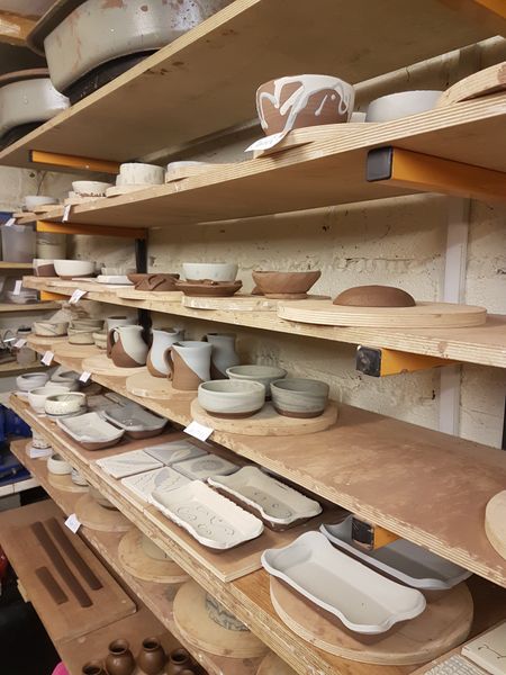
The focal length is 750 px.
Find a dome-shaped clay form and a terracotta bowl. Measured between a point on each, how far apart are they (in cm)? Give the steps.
Dome-shaped clay form: at (375, 297), depth ≈ 123.0 cm
Terracotta bowl: at (286, 284), depth ≈ 148.0 cm
Difference across the image ≈ 14.1 cm
Depth difference = 148.0 - 123.0 = 25.0 cm
Distance = sqrt(difference across the image^2 + depth difference^2) = sqrt(14.1^2 + 25.0^2) = 28.7 cm
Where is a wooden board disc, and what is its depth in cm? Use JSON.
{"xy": [383, 314], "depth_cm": 115.4}
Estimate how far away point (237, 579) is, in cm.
140.7
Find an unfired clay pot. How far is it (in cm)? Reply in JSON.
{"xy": [304, 102], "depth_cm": 122.3}
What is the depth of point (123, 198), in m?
1.844
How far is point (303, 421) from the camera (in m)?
1.512
